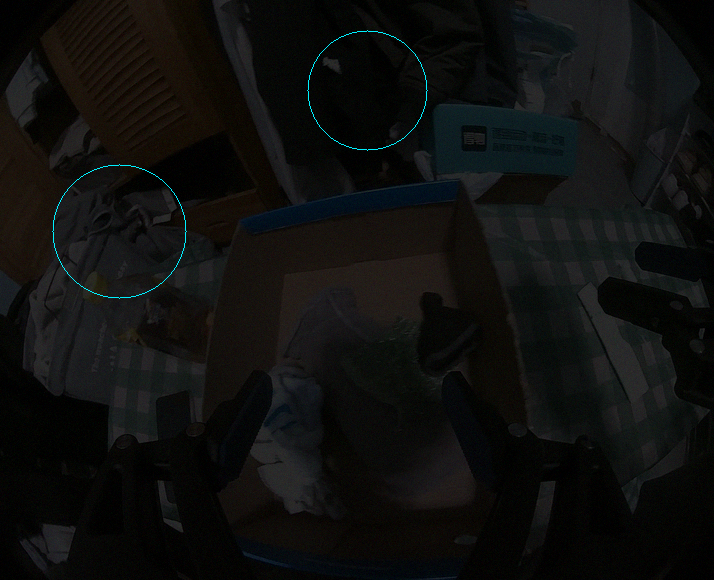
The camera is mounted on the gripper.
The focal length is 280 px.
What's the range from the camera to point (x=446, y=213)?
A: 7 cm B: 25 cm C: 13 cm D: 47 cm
B
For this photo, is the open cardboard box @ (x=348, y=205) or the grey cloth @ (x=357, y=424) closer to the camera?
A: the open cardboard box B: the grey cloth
B
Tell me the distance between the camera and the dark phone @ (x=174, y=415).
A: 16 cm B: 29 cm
B
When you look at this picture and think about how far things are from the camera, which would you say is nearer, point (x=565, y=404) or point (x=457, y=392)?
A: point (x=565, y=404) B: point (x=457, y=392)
B
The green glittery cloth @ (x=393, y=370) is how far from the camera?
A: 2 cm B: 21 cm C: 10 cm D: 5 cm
B
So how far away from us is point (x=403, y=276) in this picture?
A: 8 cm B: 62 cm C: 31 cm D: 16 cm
C
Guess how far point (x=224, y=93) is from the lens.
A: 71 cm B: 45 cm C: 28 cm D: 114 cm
B
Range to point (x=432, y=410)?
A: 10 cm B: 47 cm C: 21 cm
C
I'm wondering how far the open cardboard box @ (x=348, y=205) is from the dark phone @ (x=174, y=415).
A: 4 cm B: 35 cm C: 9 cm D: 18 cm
B
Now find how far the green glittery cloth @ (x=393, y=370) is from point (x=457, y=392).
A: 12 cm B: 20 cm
A
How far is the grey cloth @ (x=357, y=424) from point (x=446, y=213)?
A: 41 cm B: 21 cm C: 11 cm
B
